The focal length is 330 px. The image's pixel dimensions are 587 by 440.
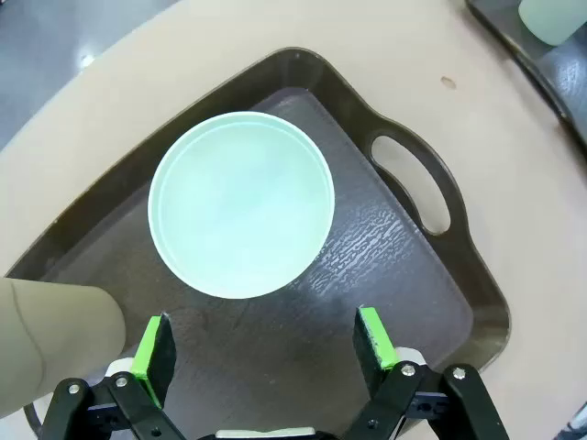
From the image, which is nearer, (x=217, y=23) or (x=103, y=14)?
(x=217, y=23)

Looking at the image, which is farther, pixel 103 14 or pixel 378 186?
pixel 103 14

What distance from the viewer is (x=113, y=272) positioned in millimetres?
245

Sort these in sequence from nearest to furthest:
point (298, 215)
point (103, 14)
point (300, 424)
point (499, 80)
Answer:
point (298, 215)
point (300, 424)
point (499, 80)
point (103, 14)

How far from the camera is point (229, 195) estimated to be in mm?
209

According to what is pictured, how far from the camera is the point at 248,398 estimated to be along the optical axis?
0.745ft

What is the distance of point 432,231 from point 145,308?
229mm

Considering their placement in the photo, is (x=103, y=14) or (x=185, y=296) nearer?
(x=185, y=296)

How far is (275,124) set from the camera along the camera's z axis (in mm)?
197

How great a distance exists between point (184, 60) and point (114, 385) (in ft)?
0.910

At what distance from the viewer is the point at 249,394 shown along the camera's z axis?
8.96 inches

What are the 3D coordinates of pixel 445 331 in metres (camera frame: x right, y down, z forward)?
(0.121, 0.079, 0.226)

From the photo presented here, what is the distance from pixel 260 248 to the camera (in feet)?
0.666

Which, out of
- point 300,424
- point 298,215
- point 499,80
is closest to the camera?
point 298,215

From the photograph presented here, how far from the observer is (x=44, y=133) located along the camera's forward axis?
27.5 centimetres

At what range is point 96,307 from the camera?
204 mm

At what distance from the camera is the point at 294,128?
0.638 ft

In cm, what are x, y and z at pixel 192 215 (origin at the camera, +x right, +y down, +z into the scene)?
(-5.9, -0.7, 20.3)

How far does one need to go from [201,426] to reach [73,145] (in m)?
0.278

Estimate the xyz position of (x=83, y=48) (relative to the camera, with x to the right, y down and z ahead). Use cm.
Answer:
(-91.6, -80.9, 115.1)

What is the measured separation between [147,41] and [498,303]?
0.390 meters

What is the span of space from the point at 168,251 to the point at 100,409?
0.119 meters

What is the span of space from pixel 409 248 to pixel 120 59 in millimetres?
322
